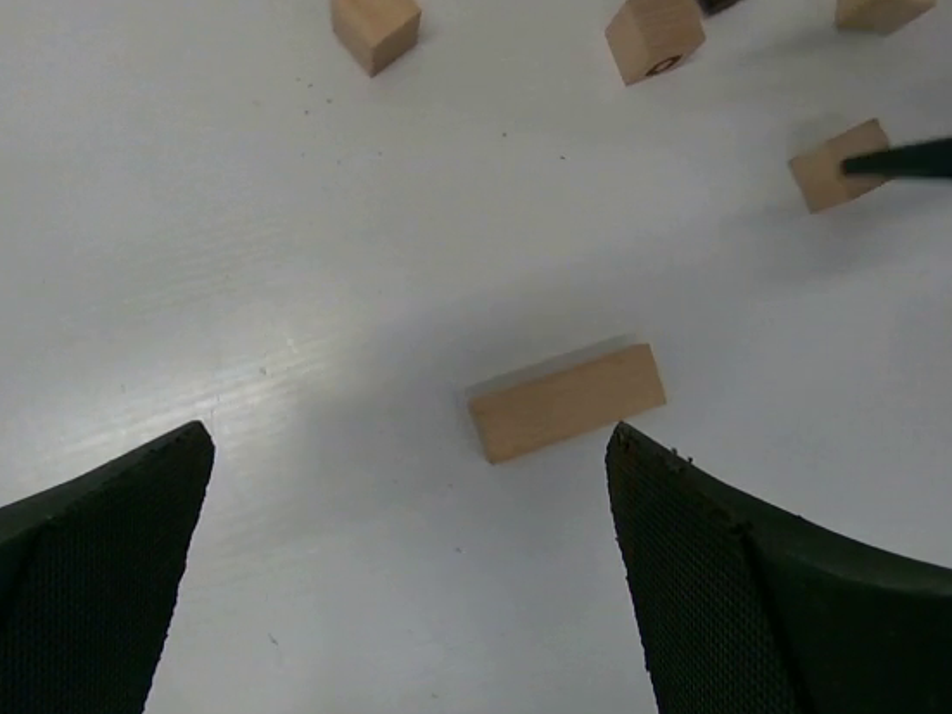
<question>In the image, to move the small orange-tan block @ 375,14 to the long pale block @ 553,408, is the direction down or up?
Options: down | up</question>
<answer>down</answer>
<question>Which way, left or right, should the long pale block @ 553,408 be dragged across the image to reach the small orange-tan block @ 375,14?
Options: right | left</question>
<answer>left</answer>
<question>Can you tell me if the long pale block @ 553,408 is too wide for a gripper that opens to 52mm?
Options: No | Yes</question>
<answer>No</answer>
